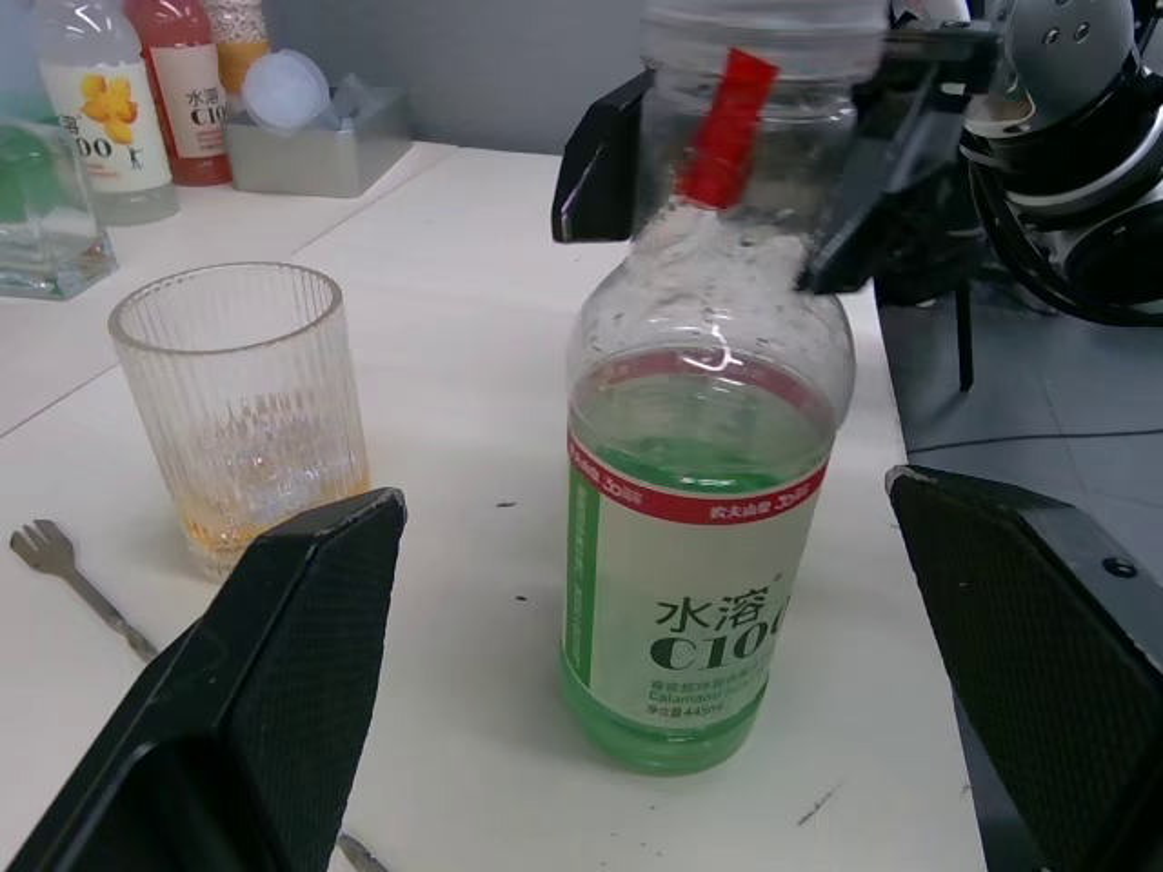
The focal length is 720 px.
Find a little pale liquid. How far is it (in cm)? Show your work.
Location: (246, 507)
Edge pixels: (183, 523), (335, 429)
Size in pixels = √((335 − 183)² + (523 − 429)²) = 179 px
Physical size ≈ 5.9 cm
Depth = focal length × physical size / size in pixels = 720 × 5.9 / 179 = 23.7 cm
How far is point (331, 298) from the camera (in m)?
0.23
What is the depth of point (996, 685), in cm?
7.7
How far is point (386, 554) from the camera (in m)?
0.09
